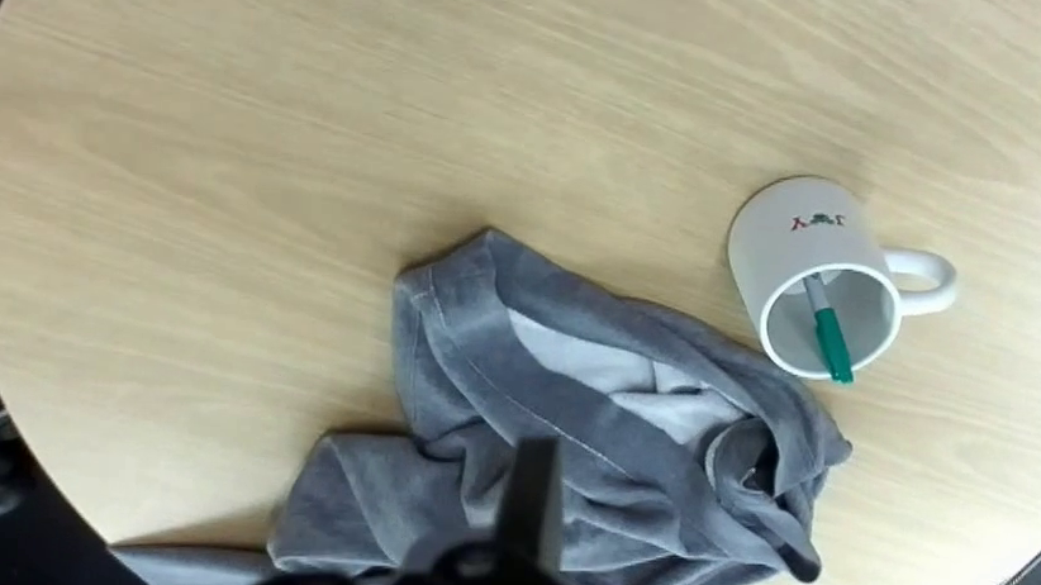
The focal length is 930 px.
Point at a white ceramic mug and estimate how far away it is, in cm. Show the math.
Position in the image: (803, 234)
Edge pixels: (772, 184), (886, 348)
Size in the image = sqrt((886 - 772)^2 + (348 - 184)^2) = 200 px
True size ≈ 13.1 cm
Distance from the camera = focal length * true size / size in the image = 930 * 13.1 / 200 = 60.9 cm
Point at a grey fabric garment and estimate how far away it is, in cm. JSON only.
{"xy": [702, 443], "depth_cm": 73.4}
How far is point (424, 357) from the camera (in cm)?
65.9
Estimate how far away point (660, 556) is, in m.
0.758
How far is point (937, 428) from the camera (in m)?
0.773
